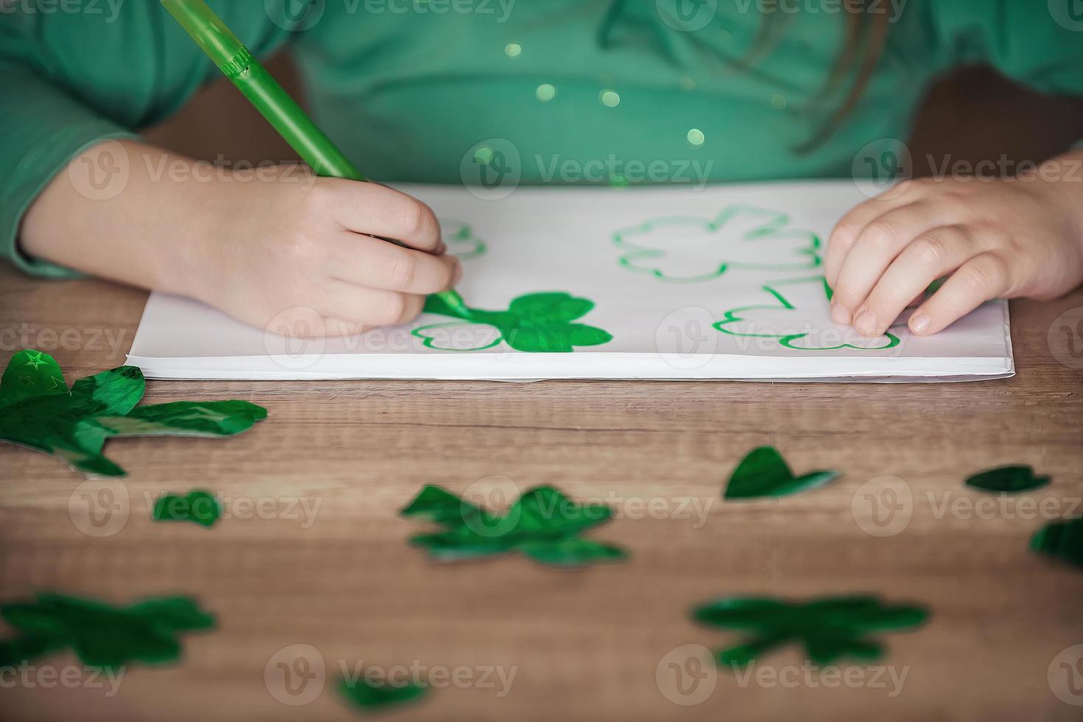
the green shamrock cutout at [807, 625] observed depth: 14.5 inches.
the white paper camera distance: 19.2 inches.
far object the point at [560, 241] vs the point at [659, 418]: The point at [560, 241].
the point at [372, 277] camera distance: 18.1 inches.
